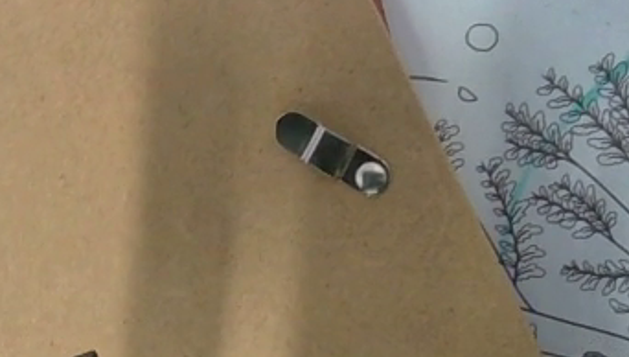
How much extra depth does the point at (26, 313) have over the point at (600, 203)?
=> 0.028 meters.
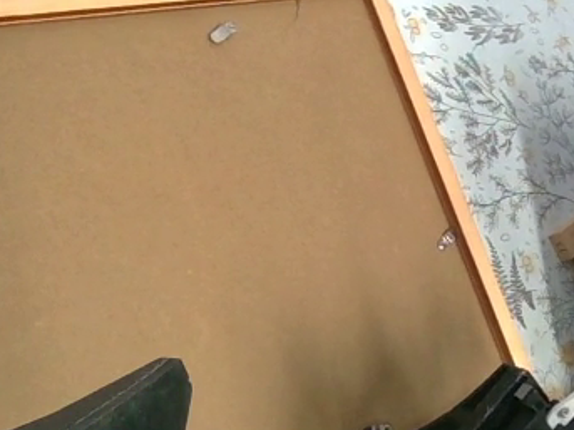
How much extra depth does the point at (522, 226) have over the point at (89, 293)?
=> 0.160 meters.
